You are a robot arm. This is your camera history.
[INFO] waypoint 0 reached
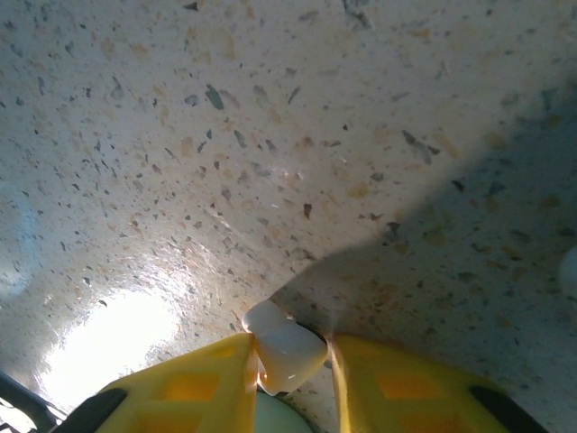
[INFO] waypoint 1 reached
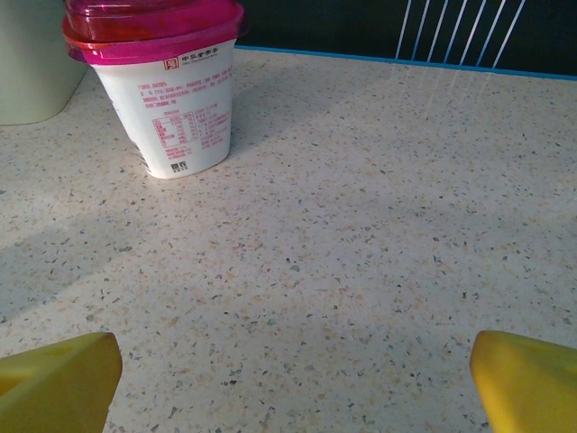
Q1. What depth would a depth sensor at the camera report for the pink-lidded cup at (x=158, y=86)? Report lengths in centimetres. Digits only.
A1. 18.8

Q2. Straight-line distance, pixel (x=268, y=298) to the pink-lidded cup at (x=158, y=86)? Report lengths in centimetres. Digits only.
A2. 12.8

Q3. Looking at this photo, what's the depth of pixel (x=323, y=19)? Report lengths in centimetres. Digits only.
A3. 39.9

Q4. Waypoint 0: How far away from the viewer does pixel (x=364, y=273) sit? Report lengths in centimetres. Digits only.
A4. 7.6

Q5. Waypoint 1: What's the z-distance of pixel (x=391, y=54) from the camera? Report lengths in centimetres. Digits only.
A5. 41.6

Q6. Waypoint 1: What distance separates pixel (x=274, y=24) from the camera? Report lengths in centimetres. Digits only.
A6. 41.2

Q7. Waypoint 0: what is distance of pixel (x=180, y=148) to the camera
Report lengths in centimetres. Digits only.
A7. 8.1

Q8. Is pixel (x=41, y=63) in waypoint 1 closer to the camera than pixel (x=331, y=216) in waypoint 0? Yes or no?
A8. No.

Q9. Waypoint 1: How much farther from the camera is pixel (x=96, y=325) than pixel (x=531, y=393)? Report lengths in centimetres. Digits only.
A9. 10.6

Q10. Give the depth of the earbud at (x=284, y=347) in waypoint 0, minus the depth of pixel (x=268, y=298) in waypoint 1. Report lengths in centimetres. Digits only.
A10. -10.3

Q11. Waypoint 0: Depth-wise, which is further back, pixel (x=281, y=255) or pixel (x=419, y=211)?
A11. pixel (x=281, y=255)

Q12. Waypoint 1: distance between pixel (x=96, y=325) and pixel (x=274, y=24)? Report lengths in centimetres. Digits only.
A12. 37.6

